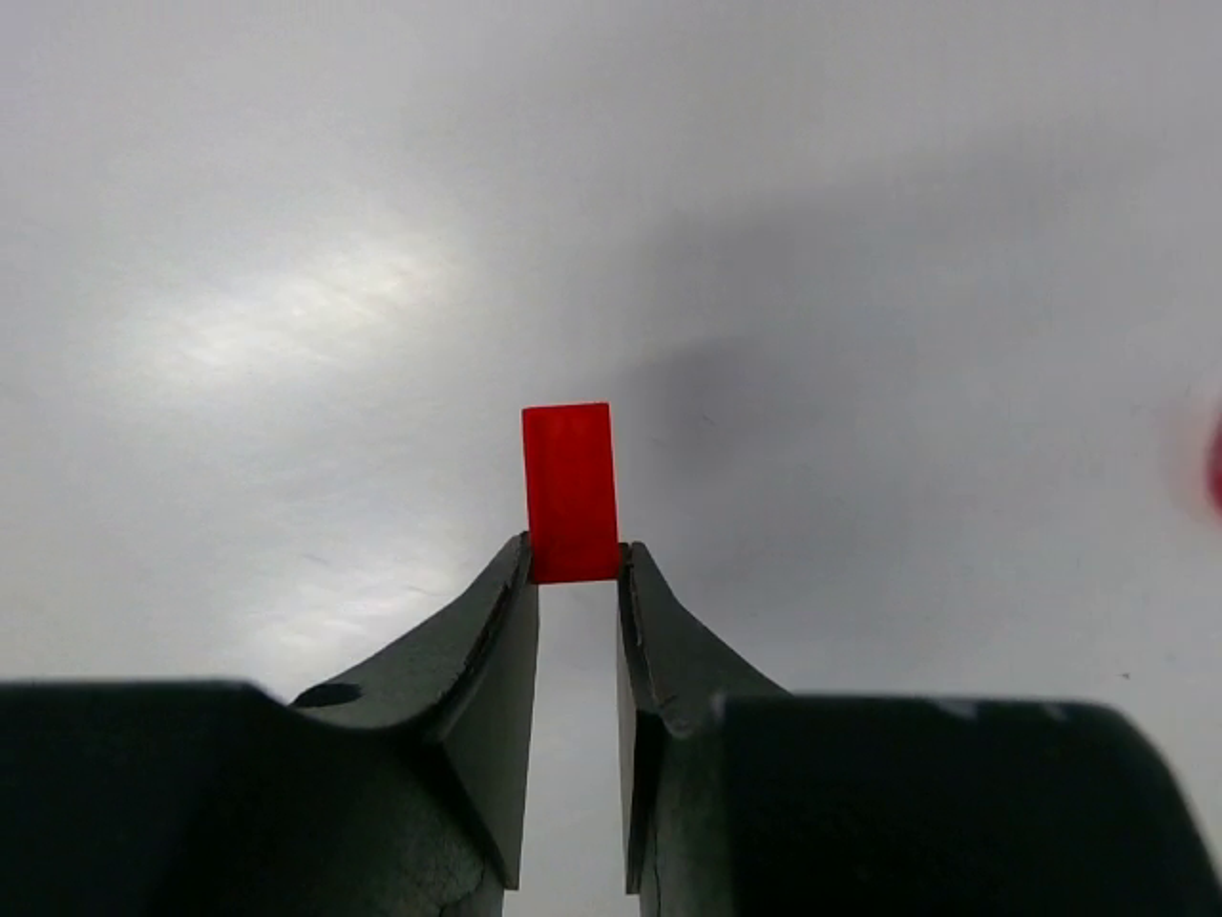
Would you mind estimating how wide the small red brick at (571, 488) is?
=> around 1.5 centimetres
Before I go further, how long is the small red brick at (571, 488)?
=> around 3.1 centimetres
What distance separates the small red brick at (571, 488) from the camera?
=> around 13.4 centimetres
